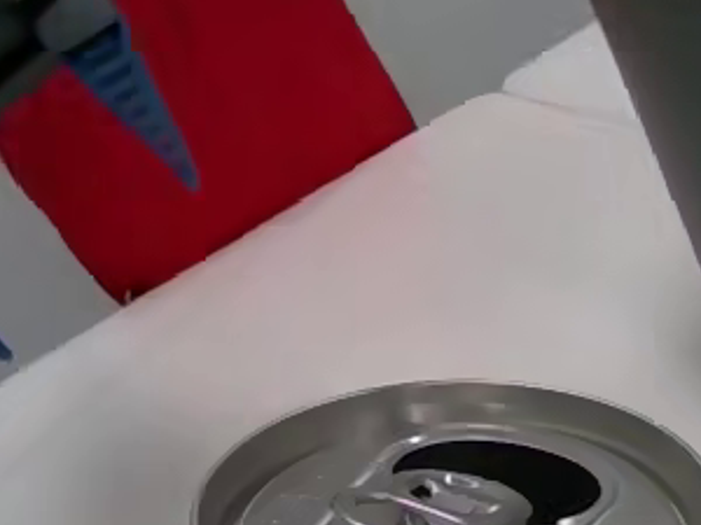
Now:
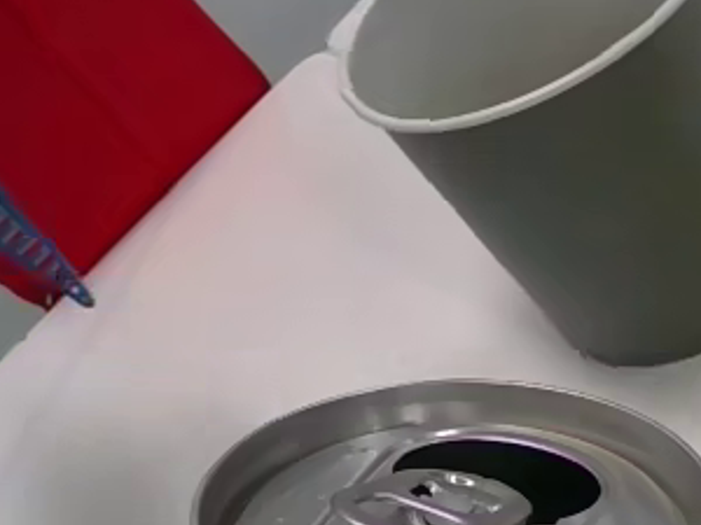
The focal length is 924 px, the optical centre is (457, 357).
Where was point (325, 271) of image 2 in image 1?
[458, 286]
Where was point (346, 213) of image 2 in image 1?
[494, 234]
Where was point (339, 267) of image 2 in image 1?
[476, 283]
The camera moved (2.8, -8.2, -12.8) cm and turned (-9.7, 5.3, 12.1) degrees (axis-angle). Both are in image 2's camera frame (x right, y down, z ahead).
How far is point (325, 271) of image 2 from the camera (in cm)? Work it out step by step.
Match in image 1: (458, 286)
Lens distortion: small
Without the rotation = (458, 286) rotated by (9.7, -5.3, -12.1) degrees = (339, 136)
Shift in y = 136 - 271 = -135 px
Pixels from centre = 136 - 357 = -221 px
Depth = (focal length * move down - pixels from centre * move ahead) / shift = (924 * (-8.2) - (-221) * (-12.8)) / (-135) = (-7576.8 - 2828.8) / (-135) = -10405.6 / (-135) = 77.1 cm
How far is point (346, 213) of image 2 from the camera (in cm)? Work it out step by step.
Match in image 1: (494, 234)
Lens distortion: small
Without the rotation = (494, 234) rotated by (9.7, -5.3, -12.1) degrees = (364, 74)
Shift in y = 74 - 213 = -139 px
Pixels from centre = 74 - 357 = -283 px
Depth = (focal length * move down - pixels from centre * move ahead) / shift = (924 * (-8.2) - (-283) * (-12.8)) / (-139) = (-7576.8 - 3622.4) / (-139) = -11199.2 / (-139) = 80.6 cm
